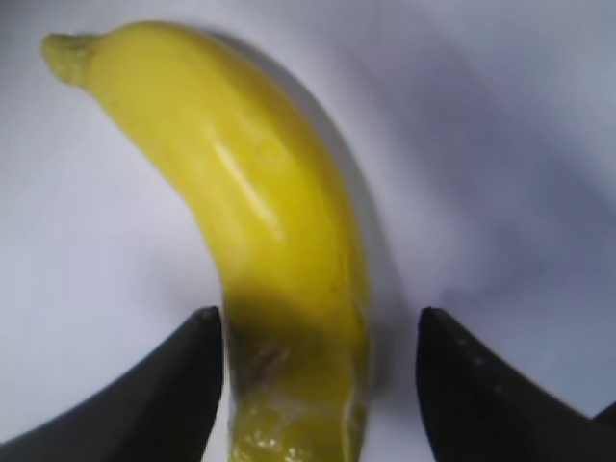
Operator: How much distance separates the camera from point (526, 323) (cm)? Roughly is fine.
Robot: 14
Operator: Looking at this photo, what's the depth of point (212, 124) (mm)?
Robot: 115
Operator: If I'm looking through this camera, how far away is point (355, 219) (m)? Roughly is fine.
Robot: 0.13
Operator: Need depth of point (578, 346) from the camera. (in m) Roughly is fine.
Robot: 0.14
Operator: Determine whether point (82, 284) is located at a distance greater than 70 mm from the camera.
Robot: yes
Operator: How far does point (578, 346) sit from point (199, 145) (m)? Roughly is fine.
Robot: 0.12
